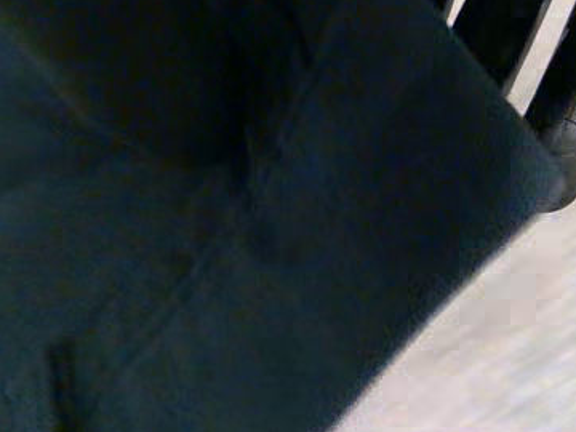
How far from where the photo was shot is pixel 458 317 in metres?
0.64

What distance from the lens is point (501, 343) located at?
0.61 metres

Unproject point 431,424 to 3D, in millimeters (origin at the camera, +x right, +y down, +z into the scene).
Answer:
(146, 211, 635)

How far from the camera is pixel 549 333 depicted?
589 mm

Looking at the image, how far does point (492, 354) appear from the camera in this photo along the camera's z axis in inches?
24.18

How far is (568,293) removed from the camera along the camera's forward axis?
586 mm

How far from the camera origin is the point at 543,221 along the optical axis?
1.991 ft

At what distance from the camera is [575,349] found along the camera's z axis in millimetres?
576

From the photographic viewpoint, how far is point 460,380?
2.055 ft

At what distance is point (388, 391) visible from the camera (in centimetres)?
66.1
